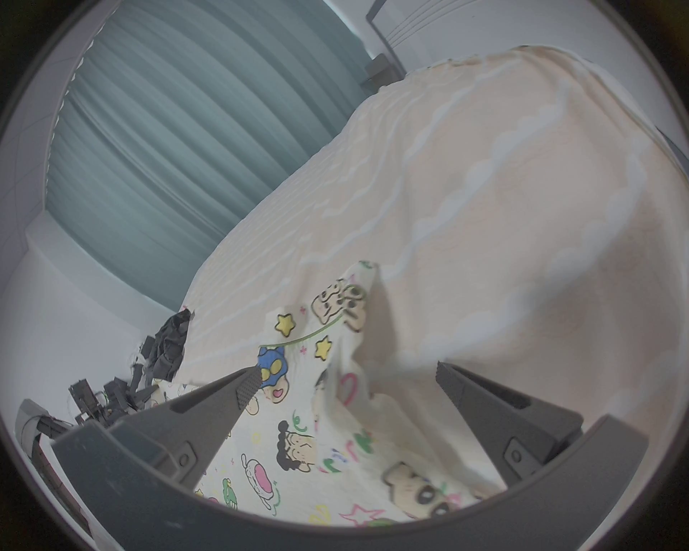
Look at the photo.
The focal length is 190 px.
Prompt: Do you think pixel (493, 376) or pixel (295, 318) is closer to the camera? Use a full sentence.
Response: Between pixel (493, 376) and pixel (295, 318), the one that comes first in depth is pixel (493, 376).

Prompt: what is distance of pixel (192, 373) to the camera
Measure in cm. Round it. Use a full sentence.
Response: Pixel (192, 373) has a depth from the camera of 34 cm.

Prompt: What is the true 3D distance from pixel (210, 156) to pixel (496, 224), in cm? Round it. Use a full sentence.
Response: A straight line from pixel (210, 156) to pixel (496, 224) would be 158 cm long.

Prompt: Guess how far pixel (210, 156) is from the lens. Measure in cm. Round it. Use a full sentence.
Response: Pixel (210, 156) appears at a camera distance of 98 cm.

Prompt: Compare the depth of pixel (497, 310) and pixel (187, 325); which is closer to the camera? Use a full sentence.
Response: Checking pixel (497, 310) against pixel (187, 325), the one with less depth is pixel (497, 310).

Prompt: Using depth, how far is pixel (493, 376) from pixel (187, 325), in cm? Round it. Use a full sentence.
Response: As the crow flies, pixel (493, 376) to pixel (187, 325) is 86 cm.

